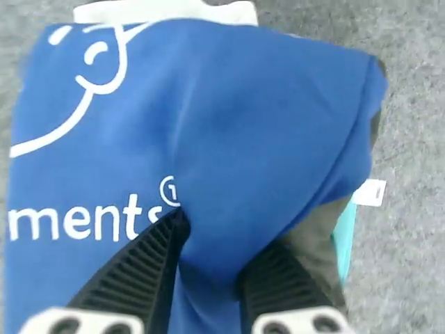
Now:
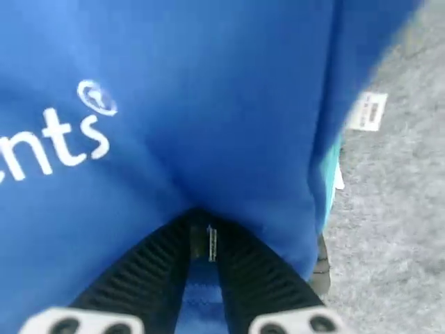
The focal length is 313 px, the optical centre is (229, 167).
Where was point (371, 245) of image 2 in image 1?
[369, 302]
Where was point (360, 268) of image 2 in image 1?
[361, 323]
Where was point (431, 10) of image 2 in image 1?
[399, 132]
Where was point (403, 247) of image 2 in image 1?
[393, 302]
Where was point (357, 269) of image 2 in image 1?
[358, 324]
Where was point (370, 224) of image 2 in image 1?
[367, 282]
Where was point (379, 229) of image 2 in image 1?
[374, 286]
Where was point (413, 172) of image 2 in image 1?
[395, 240]
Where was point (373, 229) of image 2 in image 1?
[369, 287]
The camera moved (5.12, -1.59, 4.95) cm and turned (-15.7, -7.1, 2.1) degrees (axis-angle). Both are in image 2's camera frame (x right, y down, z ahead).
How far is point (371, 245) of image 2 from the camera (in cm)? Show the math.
Same point in image 1: (369, 302)
Lens distortion: small
Corrected for the turn = (369, 302) rotated by (15.7, 7.1, -2.1) degrees = (409, 208)
Parallax in x = 409 - 371 = 38 px
Pixels from centre = 409 - 229 = 180 px
Depth = (focal length * move right - pixels from centre * move ahead) / parallax = (313 * 5.12 - 180 * 4.95) / 38 = (1602.56 - 891) / 38 = 711.56 / 38 = 18.7 cm
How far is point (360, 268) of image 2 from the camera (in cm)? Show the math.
Same point in image 1: (361, 323)
Lens distortion: small
Corrected for the turn = (361, 323) rotated by (15.7, 7.1, -2.1) degrees = (399, 227)
Parallax in y = 227 - 268 = -41 px
Pixels from centre = 227 - 167 = 60 px
Depth = (focal length * move down - pixels from centre * move ahead) / parallax = (313 * (-1.59) - 60 * 4.95) / (-41) = (-497.67 - 297) / (-41) = -794.67 / (-41) = 19.4 cm
